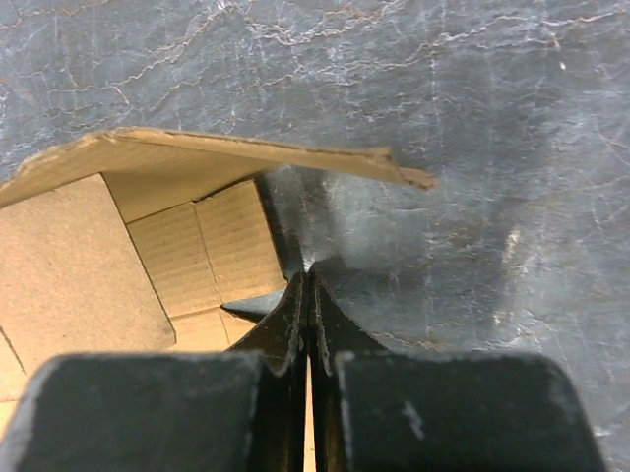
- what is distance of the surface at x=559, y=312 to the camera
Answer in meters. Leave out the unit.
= 0.124
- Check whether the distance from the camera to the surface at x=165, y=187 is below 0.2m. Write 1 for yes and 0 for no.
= 1
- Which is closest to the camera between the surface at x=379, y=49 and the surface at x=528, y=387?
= surface at x=528, y=387
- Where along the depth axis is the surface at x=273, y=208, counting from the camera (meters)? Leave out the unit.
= 0.156
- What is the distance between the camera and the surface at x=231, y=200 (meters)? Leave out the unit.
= 0.158
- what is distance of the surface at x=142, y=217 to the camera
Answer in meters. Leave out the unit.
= 0.170
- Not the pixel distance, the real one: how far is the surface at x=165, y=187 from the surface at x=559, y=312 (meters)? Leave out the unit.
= 0.136
